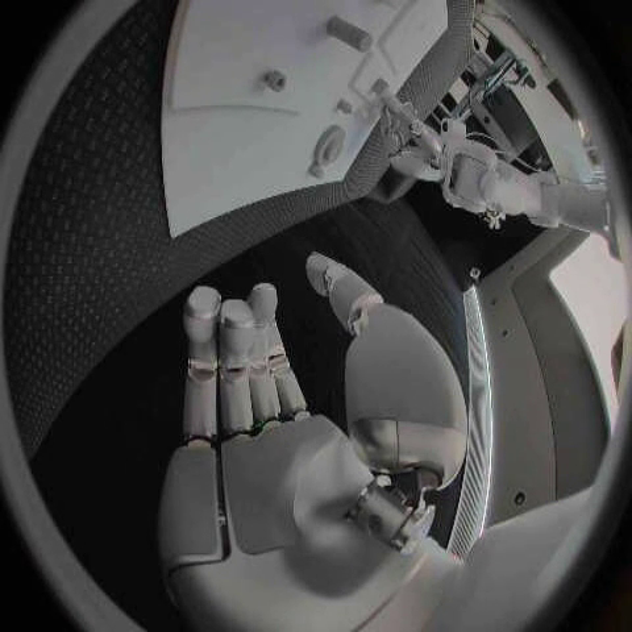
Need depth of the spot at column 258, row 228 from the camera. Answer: Around 0.284m.
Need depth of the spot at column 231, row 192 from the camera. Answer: Around 0.177m.
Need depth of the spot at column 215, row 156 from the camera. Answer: Around 0.124m.
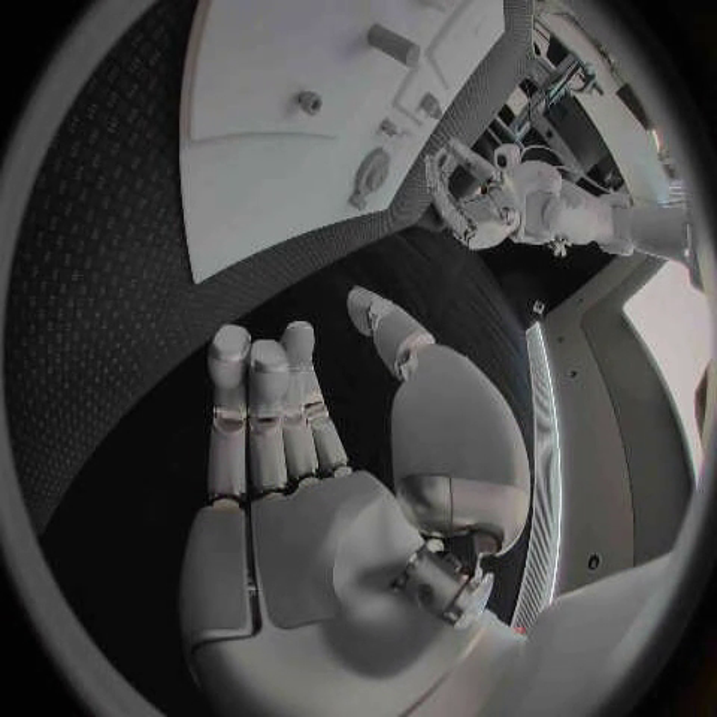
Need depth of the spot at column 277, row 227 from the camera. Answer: Around 0.196m.
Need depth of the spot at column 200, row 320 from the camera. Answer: Around 0.194m.
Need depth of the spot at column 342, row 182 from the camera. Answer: Around 0.220m.
